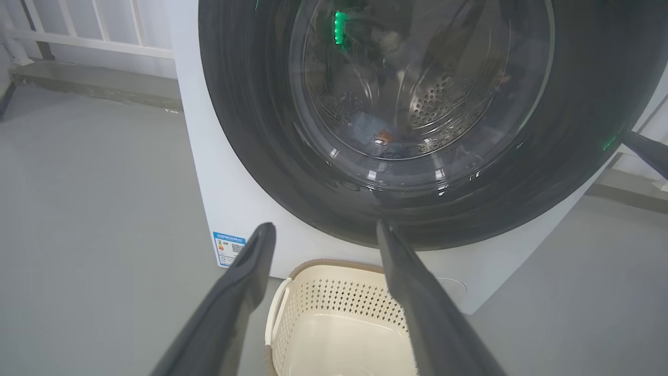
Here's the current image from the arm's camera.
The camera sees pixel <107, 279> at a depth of 49.5 centimetres.
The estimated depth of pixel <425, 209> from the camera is 35.6 centimetres.
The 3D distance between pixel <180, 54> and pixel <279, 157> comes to 17.5 centimetres.
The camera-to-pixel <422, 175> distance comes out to 37.2 centimetres.
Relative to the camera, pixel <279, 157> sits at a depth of 33.4 centimetres.
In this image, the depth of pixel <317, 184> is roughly 35.5 centimetres.
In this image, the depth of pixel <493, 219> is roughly 33.0 centimetres.
